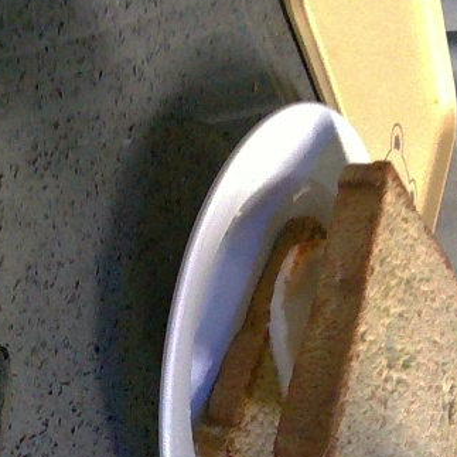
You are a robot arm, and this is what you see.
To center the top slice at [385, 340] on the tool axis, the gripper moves 6 centimeters to the right and 6 centimeters down.
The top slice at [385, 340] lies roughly 12 centimeters from the fingertips.
